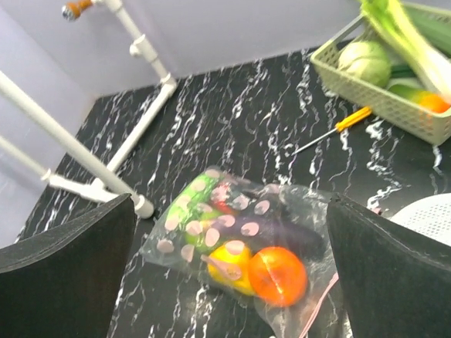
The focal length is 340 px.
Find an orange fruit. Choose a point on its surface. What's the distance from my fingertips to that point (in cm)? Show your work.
Where the fingertips would meet: pixel (230, 199), depth ≈ 14.9 cm
Orange fruit: pixel (276, 268), depth ≈ 44.8 cm
Forward = object depth − fingertip depth = 44.8 − 14.9 = 29.9 cm
Right of the fingertips ≈ 5.8 cm
Down from the fingertips ≈ 13.1 cm
Distance = √(forward² + right² + down²) = √(29.9² + 5.8² + 13.1²) = 33.2 cm
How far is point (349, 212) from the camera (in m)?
0.120
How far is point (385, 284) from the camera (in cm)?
9.1
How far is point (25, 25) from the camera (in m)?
0.940
